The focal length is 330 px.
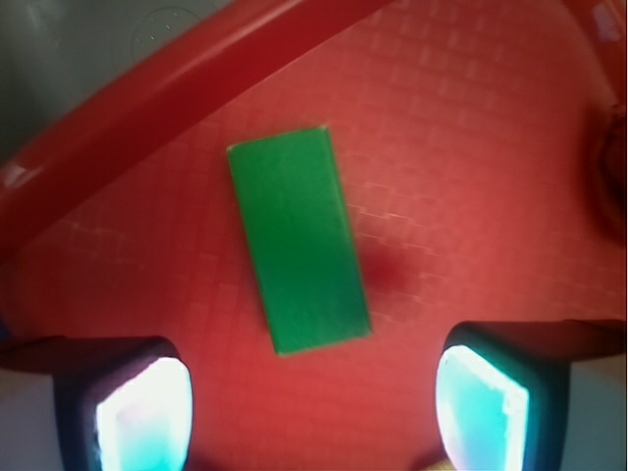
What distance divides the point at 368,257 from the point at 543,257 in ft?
0.210

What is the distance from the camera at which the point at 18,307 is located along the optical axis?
0.330ft

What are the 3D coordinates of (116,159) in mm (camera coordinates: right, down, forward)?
(-54, -24, 94)

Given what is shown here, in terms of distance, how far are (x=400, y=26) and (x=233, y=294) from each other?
0.335 ft

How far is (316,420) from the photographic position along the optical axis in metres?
0.110

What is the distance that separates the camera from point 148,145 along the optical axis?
9.7cm

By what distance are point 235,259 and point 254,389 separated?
0.044m

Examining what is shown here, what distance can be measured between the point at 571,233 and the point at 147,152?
148mm

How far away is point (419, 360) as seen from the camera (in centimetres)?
11.0

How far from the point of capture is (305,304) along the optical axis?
0.091 meters

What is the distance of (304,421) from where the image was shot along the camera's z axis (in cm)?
11.0

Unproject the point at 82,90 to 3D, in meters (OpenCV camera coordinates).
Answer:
(-0.072, -0.050, 0.102)

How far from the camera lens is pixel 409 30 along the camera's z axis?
100 mm

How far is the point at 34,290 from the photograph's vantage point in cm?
10.1

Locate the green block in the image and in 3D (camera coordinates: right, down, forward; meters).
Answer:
(299, 236), at (0.000, -0.001, 0.090)
